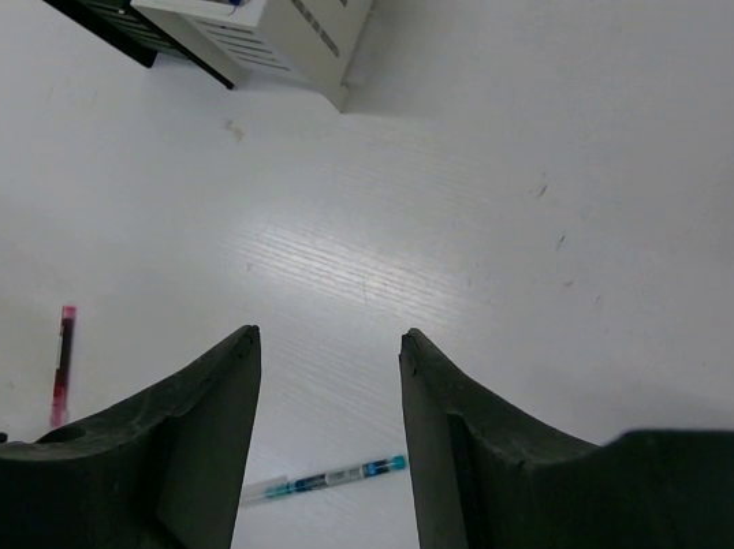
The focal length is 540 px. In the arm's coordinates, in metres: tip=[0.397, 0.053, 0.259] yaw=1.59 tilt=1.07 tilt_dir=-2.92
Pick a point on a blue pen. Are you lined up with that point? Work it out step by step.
Blue pen: pixel (278, 488)
Going straight down, the gripper lands at: (468, 350)
Error right in the picture ≈ -0.148 m
Error up in the picture ≈ -0.103 m
Picture right, in the arm's axes = (cos(yaw), sin(yaw)) = (cos(1.59), sin(1.59)) = (-0.019, 1.000)
Picture up, in the arm's axes = (-sin(yaw), cos(yaw)) = (-1.000, -0.019)
Move = error right × picture right + error up × picture up = -0.148 × (-0.019, 1.000) + (-0.103) × (-1.000, -0.019) = (0.106, -0.146) m
New position = tip + move = (0.397, 0.053) + (0.106, -0.146) = (0.503, -0.093) m
Length of the move = √(0.106² + (-0.146)²) = 0.180 m
Lined up (within 0.02 m)? 0.180 ≥ 0.02, so no
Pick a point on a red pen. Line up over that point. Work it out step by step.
Red pen: pixel (69, 313)
Going straight down, the gripper lands at: (468, 350)
Error right in the picture ≈ -0.376 m
Error up in the picture ≈ 0.036 m
Picture right, in the arm's axes = (cos(yaw), sin(yaw)) = (cos(1.59), sin(1.59)) = (-0.019, 1.000)
Picture up, in the arm's axes = (-sin(yaw), cos(yaw)) = (-1.000, -0.019)
Move = error right × picture right + error up × picture up = -0.376 × (-0.019, 1.000) + 0.036 × (-1.000, -0.019) = (-0.029, -0.377) m
New position = tip + move = (0.397, 0.053) + (-0.029, -0.377) = (0.368, -0.324) m
Length of the move = √((-0.029)² + (-0.377)²) = 0.378 m
Lined up to begin with (within 0.02 m)? 0.378 ≥ 0.02, so no
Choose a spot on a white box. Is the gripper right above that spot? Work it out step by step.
White box: pixel (297, 26)
Going straight down, the gripper lands at: (468, 350)
Error right in the picture ≈ -0.085 m
Error up in the picture ≈ 0.205 m
Picture right, in the arm's axes = (cos(yaw), sin(yaw)) = (cos(1.59), sin(1.59)) = (-0.019, 1.000)
Picture up, in the arm's axes = (-sin(yaw), cos(yaw)) = (-1.000, -0.019)
Move = error right × picture right + error up × picture up = -0.085 × (-0.019, 1.000) + 0.205 × (-1.000, -0.019) = (-0.203, -0.089) m
New position = tip + move = (0.397, 0.053) + (-0.203, -0.089) = (0.194, -0.036) m
Length of the move = √((-0.203)² + (-0.089)²) = 0.222 m
Lined up (within 0.02 m)? 0.222 ≥ 0.02, so no
